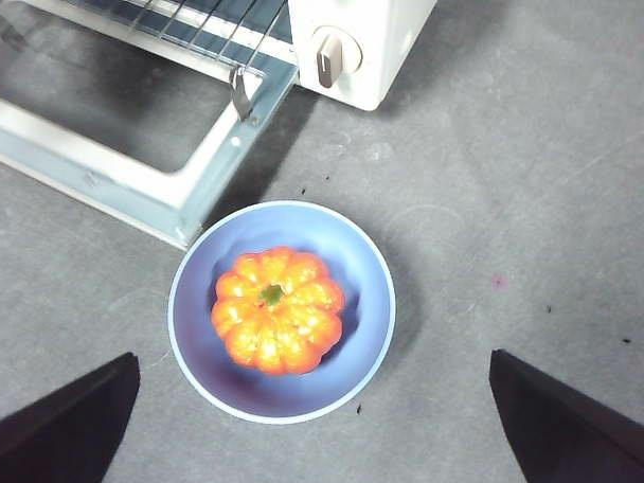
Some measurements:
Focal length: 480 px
[INFO] Wrist image vertical direction from the gripper axis for the blue bowl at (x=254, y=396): down
[INFO] forward distance from fingertips along the gripper's axis to the blue bowl: 0.134 m
[INFO] fingers to the orange pumpkin forward along the tool axis: 0.148 m
